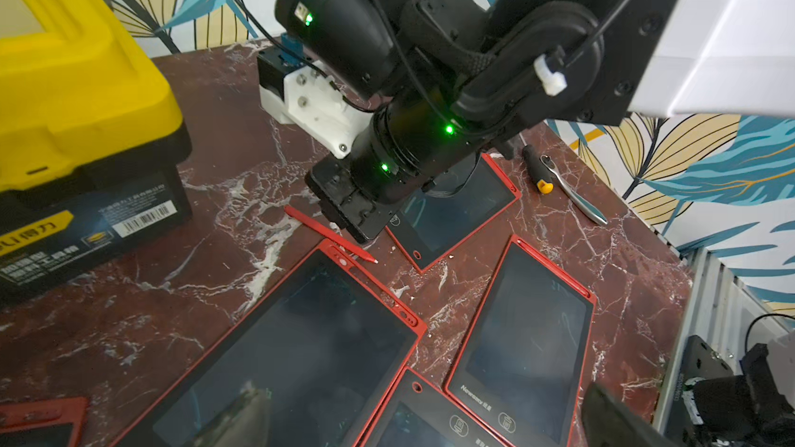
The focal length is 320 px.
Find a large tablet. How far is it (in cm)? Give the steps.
Position in the image: (517, 368)
Edges: (470, 327), (579, 377)
Span in pixels = √((579 - 470)² + (377 - 327)²) = 120 px
Actual span ≈ 14.6 cm
Depth = focal length × actual span / span in pixels = 320 × 14.6 / 120 = 38.9 cm
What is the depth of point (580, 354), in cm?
39.4
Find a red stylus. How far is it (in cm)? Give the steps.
Position in the image: (294, 212)
Edges: (285, 207), (377, 263)
Span in pixels = √((377 - 285)² + (263 - 207)²) = 108 px
Actual span ≈ 11.8 cm
Depth = focal length × actual span / span in pixels = 320 × 11.8 / 108 = 35.0 cm
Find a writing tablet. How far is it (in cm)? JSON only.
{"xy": [432, 224], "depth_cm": 41.0}
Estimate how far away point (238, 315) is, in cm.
29.0
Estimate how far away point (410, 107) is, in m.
0.18
